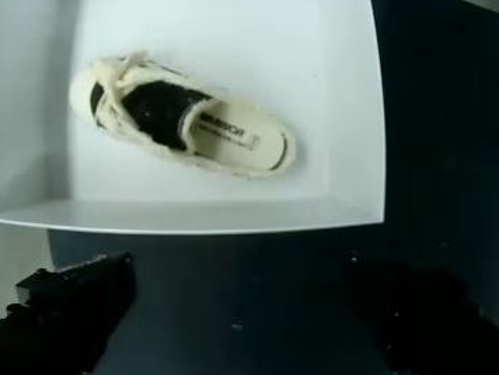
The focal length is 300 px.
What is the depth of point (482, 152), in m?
0.349
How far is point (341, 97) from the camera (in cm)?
29.1
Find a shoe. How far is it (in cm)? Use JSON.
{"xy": [145, 104], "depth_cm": 28.2}
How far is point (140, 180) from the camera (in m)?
0.342
